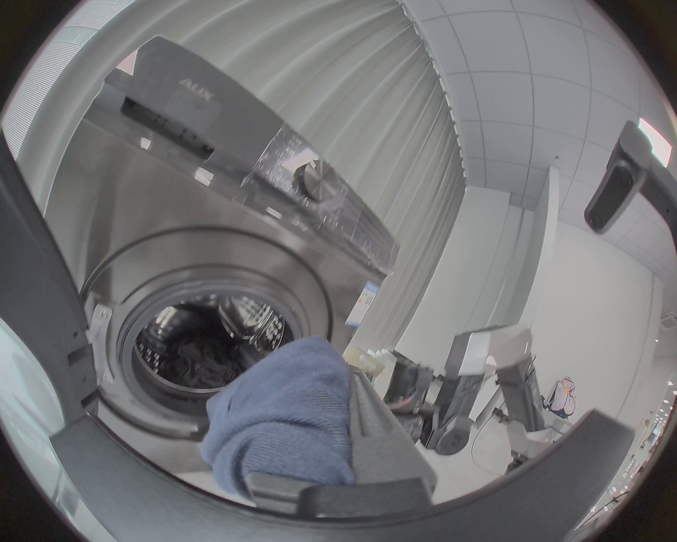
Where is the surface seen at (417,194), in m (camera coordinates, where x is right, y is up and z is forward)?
(0.680, 0.649, 1.427)

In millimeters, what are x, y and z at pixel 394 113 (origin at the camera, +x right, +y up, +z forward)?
(372, 1029, 937)

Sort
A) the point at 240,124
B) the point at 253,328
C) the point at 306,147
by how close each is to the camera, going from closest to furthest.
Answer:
the point at 240,124, the point at 306,147, the point at 253,328

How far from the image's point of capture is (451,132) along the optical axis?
1.559m

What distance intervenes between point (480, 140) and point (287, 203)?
265.1cm

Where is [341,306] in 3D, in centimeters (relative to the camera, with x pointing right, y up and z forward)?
(0.6, -7.3, 36.8)

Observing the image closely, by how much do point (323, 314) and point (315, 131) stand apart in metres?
0.792

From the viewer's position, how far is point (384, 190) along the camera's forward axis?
1.126 metres

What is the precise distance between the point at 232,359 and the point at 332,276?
36.7 centimetres

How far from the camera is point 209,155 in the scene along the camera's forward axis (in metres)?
0.143

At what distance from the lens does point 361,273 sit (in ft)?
1.217

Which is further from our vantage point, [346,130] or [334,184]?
[346,130]

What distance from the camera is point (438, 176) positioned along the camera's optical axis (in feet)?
5.333

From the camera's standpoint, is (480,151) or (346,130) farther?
(480,151)

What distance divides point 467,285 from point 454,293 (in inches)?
7.91

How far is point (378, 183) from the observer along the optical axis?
1.069 meters

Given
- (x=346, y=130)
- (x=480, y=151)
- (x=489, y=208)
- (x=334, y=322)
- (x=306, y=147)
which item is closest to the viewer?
(x=306, y=147)

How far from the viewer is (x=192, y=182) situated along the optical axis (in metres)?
0.144

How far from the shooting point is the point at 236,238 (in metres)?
0.200

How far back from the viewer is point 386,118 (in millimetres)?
912

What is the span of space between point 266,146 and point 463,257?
2779 millimetres

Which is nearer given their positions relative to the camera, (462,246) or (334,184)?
(334,184)

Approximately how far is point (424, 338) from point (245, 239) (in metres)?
2.622
